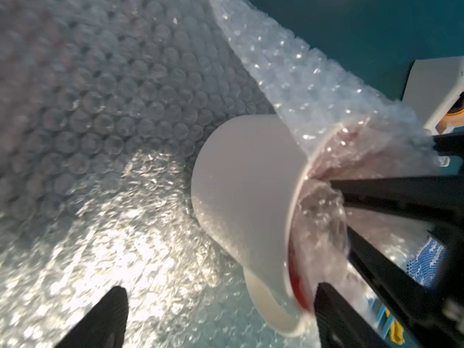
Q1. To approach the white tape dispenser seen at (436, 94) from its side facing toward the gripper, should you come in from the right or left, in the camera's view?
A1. Left.

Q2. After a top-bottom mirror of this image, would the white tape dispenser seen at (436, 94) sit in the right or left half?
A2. Right.

